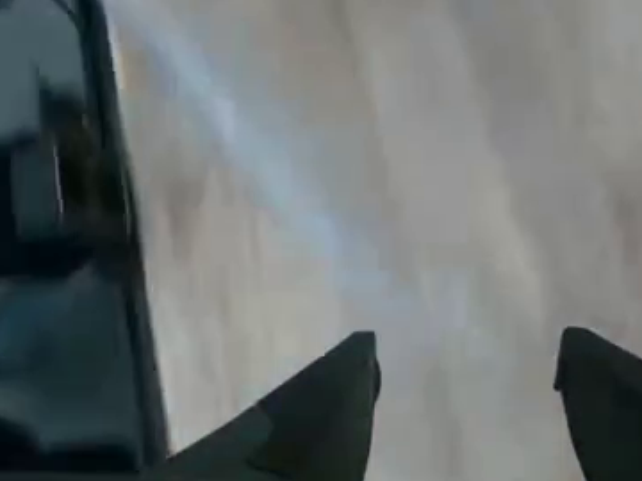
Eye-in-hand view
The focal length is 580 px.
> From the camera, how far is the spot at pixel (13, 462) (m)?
roughly 0.321 metres
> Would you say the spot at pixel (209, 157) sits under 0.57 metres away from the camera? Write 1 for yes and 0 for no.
1
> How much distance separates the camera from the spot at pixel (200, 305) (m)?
roughly 0.303 metres
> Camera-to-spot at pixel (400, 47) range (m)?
roughly 0.291 metres
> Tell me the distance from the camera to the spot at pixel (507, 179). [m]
roughly 0.257 metres
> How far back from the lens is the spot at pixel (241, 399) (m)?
roughly 0.284 metres
